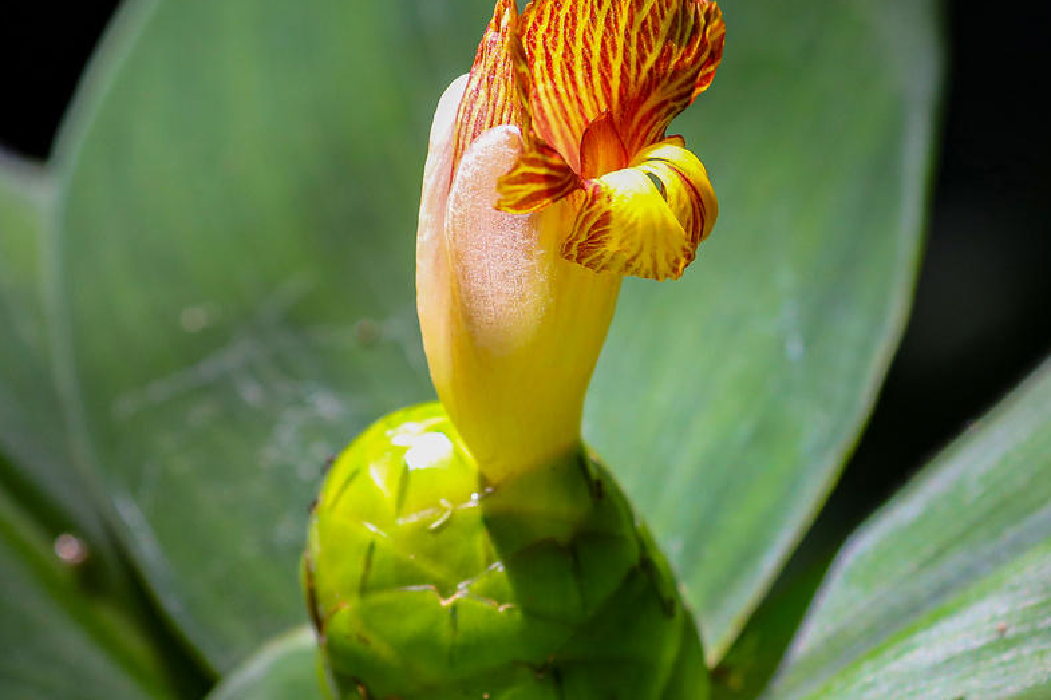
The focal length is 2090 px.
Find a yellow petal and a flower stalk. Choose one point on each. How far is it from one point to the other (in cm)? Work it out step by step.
Yellow petal: pixel (435, 234), depth ≈ 19.6 cm
Flower stalk: pixel (498, 470), depth ≈ 19.8 cm
Gap in the image plane ≈ 2.3 cm
Depth gap = 19.8 − 19.6 = 0.2 cm
Straight-line distance = √(gap in the image plane² + depth gap²) = √(2.3² + 0.2²) = 2.3 cm
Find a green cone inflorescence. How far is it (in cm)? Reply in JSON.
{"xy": [490, 635], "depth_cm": 19.6}
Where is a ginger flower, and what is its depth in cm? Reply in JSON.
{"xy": [557, 198], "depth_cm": 18.8}
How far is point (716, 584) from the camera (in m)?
0.24
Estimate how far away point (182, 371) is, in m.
0.27
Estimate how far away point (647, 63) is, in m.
0.20
